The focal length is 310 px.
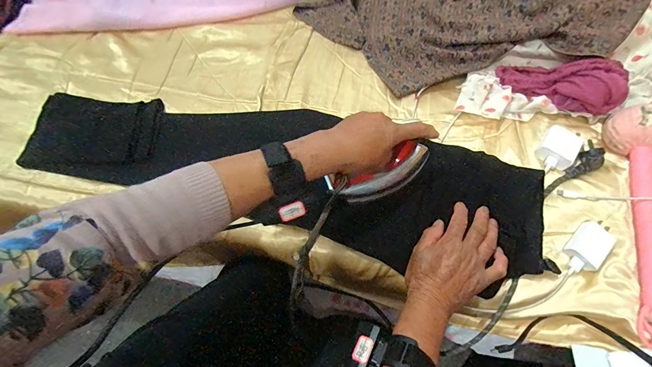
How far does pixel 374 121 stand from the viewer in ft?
1.238

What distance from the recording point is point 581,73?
1.639 ft

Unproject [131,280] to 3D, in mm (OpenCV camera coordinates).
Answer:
(-166, 83, 260)

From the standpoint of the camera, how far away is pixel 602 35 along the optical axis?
515 millimetres

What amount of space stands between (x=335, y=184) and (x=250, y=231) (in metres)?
0.140

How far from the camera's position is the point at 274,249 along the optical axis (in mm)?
443

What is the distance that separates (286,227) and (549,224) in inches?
14.74

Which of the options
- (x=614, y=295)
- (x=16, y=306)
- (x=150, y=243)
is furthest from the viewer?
(x=614, y=295)

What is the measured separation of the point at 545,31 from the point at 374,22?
31.7 centimetres

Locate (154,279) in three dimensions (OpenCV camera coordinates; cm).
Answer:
(-32.5, 18.1, 57.9)

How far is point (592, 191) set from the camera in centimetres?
45.2

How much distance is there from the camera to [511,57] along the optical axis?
0.579 metres

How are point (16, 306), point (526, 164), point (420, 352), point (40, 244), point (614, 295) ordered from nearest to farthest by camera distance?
point (16, 306), point (40, 244), point (420, 352), point (614, 295), point (526, 164)

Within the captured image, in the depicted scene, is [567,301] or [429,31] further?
[429,31]

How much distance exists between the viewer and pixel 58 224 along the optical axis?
8.94 inches

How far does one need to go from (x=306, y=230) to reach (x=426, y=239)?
167 mm

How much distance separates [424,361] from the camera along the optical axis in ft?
1.060

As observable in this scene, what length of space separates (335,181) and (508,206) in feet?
0.825

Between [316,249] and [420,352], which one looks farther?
[316,249]

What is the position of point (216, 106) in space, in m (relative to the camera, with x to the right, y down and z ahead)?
(-0.192, -0.134, 0.534)

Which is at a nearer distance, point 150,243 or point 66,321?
point 66,321

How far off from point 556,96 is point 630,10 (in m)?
0.194

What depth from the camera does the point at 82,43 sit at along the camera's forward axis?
0.603 m
